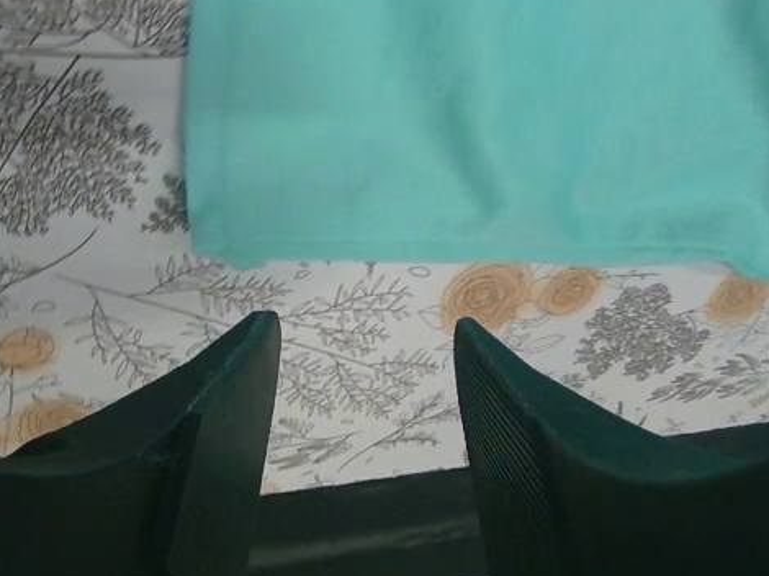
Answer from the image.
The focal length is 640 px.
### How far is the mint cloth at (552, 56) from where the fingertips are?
0.118 meters.

